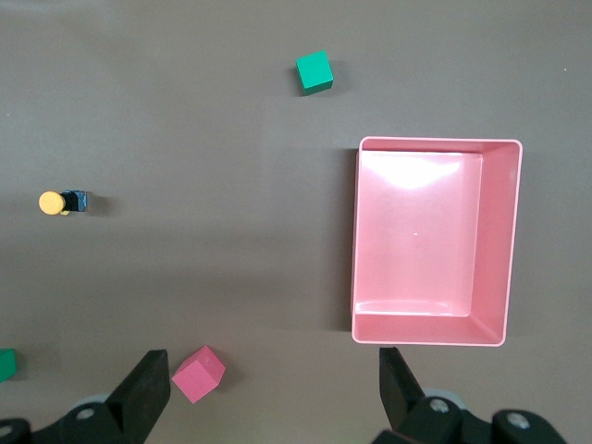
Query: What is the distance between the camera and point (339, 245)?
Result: 25.6in
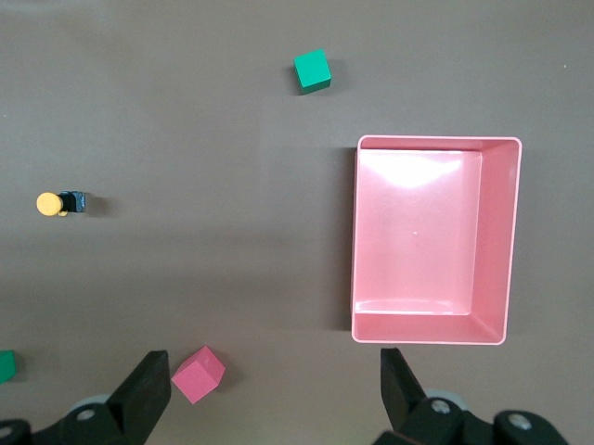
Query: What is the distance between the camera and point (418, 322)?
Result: 24.9in
